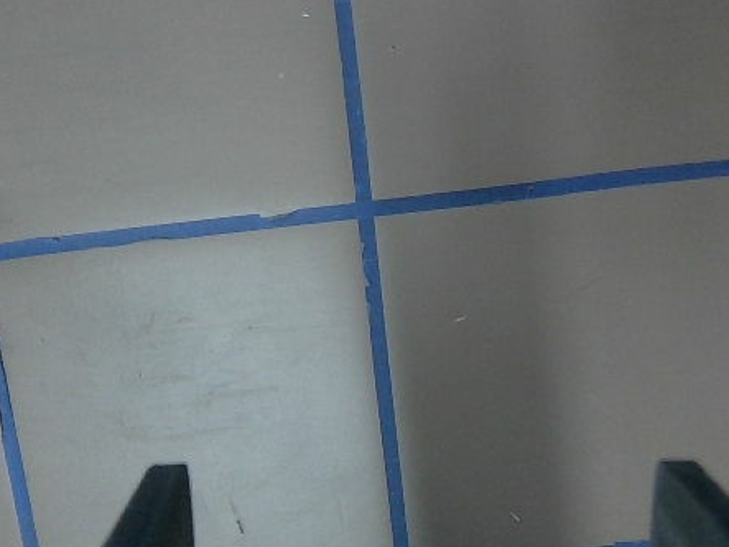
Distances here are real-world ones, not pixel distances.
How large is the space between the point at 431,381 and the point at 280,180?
0.153 meters

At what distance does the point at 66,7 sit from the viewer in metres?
0.450

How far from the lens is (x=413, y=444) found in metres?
0.469

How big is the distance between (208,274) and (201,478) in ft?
0.420

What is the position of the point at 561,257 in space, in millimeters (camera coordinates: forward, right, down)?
(461, 119, -9)

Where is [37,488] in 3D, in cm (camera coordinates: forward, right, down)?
(47.2, -20.5, 13.5)

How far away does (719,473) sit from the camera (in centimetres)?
46.9

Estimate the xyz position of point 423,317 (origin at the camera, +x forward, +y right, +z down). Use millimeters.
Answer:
(463, 36, 27)

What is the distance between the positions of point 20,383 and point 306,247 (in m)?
0.196

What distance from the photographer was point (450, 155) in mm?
456

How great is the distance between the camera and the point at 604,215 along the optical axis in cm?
45.9

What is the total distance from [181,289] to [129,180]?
7.2 centimetres

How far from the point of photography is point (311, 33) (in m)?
0.451

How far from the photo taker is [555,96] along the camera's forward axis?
454 mm

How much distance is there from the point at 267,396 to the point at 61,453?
134 mm

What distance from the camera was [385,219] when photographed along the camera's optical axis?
459 mm

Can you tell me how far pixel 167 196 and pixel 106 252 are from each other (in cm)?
5.1

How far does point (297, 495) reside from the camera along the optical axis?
1.547 ft
